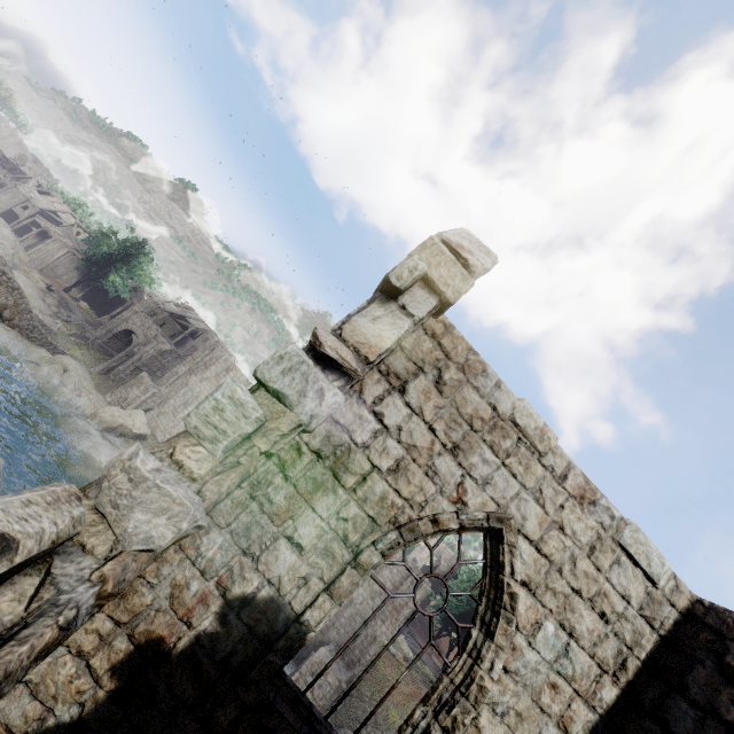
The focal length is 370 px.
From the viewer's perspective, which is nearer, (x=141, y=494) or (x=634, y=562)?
(x=141, y=494)

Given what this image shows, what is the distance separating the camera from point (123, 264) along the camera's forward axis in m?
53.6

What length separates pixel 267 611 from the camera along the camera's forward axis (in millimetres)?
3895

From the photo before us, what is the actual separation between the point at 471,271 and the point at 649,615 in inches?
199

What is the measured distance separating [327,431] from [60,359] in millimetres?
38913

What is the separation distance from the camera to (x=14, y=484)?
18.6m

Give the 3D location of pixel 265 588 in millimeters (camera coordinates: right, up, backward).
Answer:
(-1087, -2376, -3930)

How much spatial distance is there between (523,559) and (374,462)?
7.28ft

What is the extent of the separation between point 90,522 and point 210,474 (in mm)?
573

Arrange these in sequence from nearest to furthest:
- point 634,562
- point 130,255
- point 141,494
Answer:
point 141,494, point 634,562, point 130,255

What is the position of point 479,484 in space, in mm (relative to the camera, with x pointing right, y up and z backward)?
(1412, -1469, -4586)

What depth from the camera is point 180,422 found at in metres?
34.5

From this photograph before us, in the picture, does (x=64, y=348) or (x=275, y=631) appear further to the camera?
(x=64, y=348)

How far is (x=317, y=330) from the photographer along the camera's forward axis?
2.71 metres

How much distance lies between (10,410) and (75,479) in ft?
20.8

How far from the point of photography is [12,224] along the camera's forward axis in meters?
58.2

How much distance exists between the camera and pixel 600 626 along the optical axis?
15.0 feet

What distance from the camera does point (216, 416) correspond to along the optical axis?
2.08 metres

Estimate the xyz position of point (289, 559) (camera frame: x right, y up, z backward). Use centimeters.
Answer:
(-85, -211, -402)

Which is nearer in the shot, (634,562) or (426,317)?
(426,317)

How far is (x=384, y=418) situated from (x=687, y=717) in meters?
4.59

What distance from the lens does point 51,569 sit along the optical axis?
1314 millimetres

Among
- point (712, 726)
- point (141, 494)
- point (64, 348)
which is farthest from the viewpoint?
point (64, 348)
